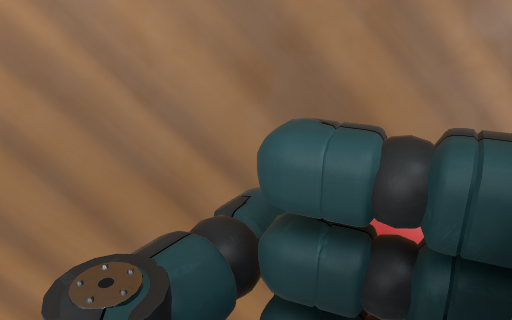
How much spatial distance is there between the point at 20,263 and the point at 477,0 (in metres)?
0.328

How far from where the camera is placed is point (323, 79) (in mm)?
264

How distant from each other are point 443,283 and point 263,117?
18.1 centimetres

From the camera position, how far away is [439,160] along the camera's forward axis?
95 mm

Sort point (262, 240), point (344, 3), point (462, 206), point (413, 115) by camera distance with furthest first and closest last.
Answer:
point (413, 115) > point (344, 3) > point (262, 240) > point (462, 206)

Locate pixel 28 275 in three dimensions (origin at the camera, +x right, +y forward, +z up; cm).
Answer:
(-15.5, 30.3, -7.8)

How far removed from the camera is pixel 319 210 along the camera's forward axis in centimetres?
10.9

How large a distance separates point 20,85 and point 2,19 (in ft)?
0.120

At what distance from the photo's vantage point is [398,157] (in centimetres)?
10.0

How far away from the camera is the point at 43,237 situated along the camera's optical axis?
293 millimetres

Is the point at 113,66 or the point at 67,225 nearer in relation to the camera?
the point at 113,66

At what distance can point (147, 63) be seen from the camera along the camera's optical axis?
256mm

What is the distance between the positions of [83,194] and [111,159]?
3.1cm

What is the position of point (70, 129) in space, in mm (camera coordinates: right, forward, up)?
(-111, 268, 18)

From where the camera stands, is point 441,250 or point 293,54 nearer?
point 441,250

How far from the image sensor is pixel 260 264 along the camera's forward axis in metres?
0.127

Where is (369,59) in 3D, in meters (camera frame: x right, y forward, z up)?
(0.066, 0.260, 0.059)

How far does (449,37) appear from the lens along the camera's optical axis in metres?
0.258

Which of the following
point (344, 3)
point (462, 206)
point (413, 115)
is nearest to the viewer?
point (462, 206)

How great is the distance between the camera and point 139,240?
29.7 centimetres

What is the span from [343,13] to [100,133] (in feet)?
0.521

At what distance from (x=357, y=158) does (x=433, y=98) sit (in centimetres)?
19.4

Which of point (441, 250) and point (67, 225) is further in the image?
point (67, 225)
